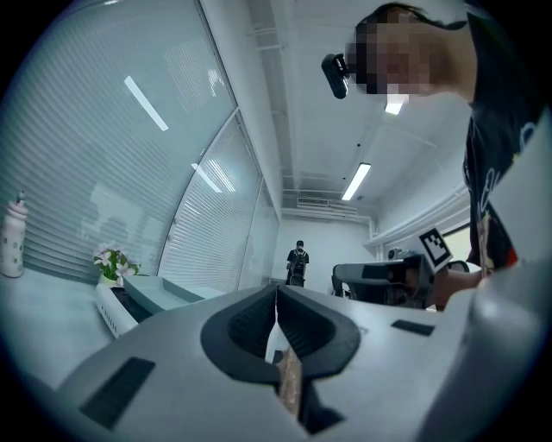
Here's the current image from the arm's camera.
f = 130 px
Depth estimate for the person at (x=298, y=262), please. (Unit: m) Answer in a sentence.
I'd estimate 2.88 m.
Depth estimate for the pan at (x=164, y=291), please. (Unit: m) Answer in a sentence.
I'd estimate 0.32 m.
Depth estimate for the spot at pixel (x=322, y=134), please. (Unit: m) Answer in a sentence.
I'd estimate 2.21 m.
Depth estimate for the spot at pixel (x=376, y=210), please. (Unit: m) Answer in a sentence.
I'd estimate 3.58 m.
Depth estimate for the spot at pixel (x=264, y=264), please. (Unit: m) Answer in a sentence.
I'd estimate 2.63 m.
